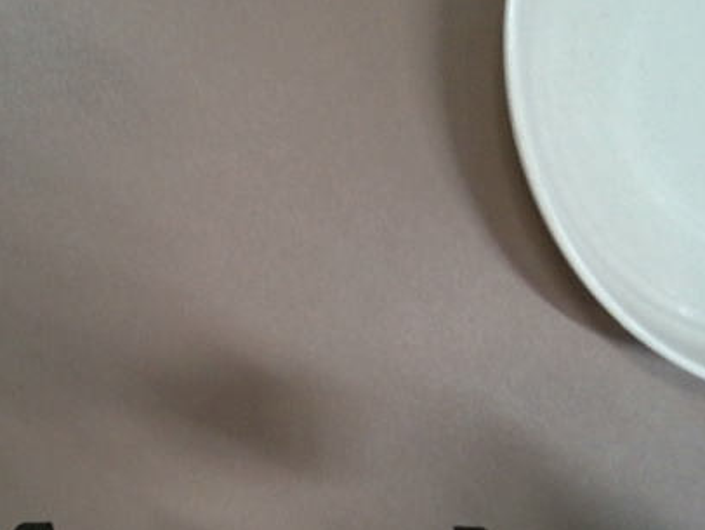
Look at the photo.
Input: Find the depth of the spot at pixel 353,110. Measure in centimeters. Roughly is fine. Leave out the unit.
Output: 19
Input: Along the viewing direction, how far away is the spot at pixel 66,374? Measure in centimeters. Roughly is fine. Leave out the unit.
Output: 18
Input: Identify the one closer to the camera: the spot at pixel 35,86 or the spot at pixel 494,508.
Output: spot at pixel 35,86
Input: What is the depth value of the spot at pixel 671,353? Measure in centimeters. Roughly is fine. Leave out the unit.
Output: 19
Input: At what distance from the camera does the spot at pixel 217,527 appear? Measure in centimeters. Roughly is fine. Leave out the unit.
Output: 19
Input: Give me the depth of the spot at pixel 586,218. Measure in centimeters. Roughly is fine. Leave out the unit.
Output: 20
